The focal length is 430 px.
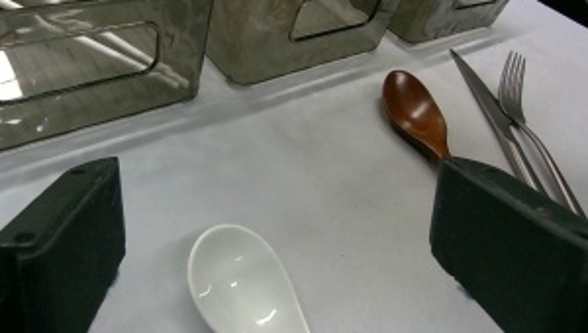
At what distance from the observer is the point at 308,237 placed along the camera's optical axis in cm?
21.9

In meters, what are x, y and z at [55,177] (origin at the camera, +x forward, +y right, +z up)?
(0.198, -0.117, -0.006)

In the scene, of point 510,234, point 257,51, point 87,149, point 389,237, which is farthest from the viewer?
point 257,51

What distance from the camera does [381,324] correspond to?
0.199 metres

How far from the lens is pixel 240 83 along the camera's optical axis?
0.280 m

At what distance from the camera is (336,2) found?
0.987 feet

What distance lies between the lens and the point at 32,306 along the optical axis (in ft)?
0.198

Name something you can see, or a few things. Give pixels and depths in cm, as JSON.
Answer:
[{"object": "white ceramic spoon", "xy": [251, 302], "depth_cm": 17.6}, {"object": "fork", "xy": [512, 104], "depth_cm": 35.6}, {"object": "knife", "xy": [487, 106], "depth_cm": 34.6}, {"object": "wooden spoon", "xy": [416, 110], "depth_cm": 29.5}]

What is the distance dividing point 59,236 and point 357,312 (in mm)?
160

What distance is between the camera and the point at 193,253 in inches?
6.74

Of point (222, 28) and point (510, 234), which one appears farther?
point (222, 28)

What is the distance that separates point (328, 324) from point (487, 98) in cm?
24.6

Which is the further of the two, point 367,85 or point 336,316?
point 367,85

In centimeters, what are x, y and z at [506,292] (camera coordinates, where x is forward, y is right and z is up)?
(7.7, 3.5, -2.1)

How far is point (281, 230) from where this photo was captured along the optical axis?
8.56 inches

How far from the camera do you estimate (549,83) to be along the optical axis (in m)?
0.408

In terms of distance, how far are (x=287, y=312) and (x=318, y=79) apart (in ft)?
0.607

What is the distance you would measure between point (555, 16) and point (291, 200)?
471mm
